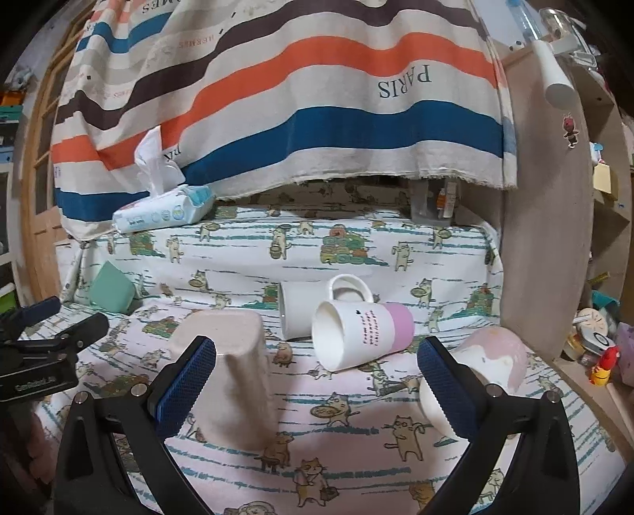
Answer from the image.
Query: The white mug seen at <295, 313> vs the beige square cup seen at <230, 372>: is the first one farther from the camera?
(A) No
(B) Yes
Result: B
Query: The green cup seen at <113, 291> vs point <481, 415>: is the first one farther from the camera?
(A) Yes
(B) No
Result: A
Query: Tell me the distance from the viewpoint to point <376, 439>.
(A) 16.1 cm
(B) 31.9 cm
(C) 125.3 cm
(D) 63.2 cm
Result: A
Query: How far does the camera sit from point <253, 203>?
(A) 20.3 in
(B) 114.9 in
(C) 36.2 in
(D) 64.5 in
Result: A
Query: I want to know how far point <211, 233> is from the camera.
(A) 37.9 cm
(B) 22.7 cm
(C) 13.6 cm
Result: A
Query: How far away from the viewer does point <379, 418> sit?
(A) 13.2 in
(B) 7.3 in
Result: B
